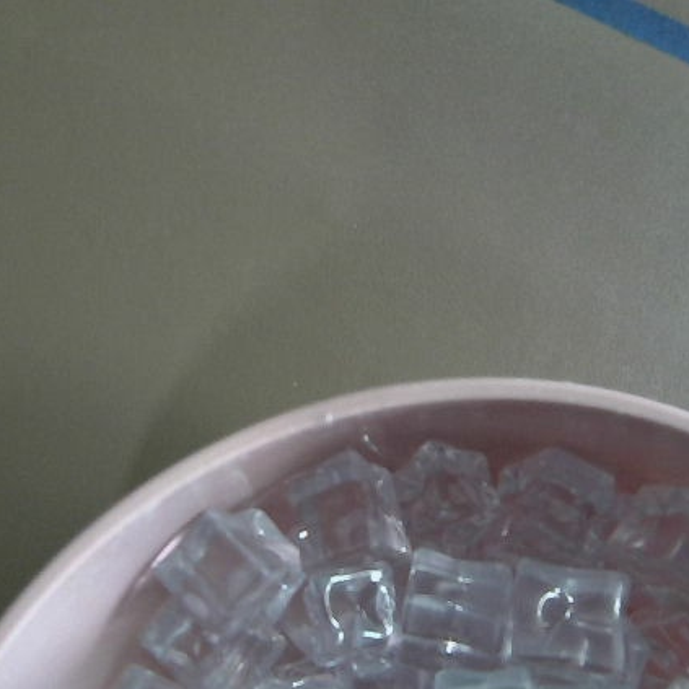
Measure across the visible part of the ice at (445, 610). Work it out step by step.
True size ≈ 2.3 cm
Edge pixels: (404, 605), (506, 619)
Size in pixels = sqrt((506 - 404)^2 + (619 - 605)^2) = 103 px
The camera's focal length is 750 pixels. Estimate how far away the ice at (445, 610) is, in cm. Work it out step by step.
Depth = focal length * true size / size in pixels = 750 * 2.3 / 103 = 16.7 cm
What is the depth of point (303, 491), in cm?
17.6
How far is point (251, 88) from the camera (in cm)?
22.0
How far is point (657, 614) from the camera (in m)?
0.172
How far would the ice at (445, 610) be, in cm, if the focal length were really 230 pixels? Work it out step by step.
Depth = focal length * true size / size in pixels = 230 * 2.3 / 103 = 5.1 cm
